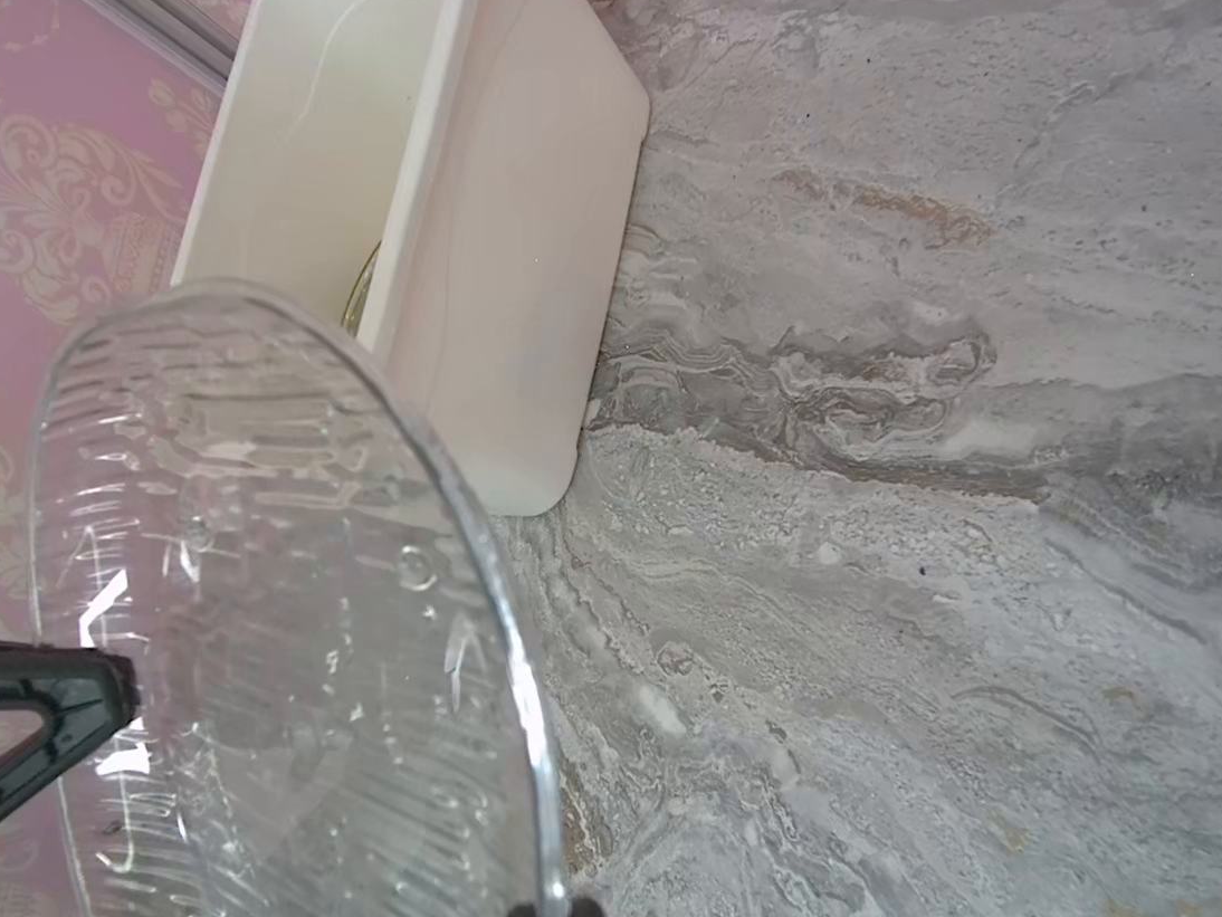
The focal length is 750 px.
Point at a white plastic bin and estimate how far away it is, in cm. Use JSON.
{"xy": [433, 106], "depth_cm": 33.1}
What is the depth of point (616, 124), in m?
0.462
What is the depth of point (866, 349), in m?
0.369
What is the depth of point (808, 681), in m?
0.352
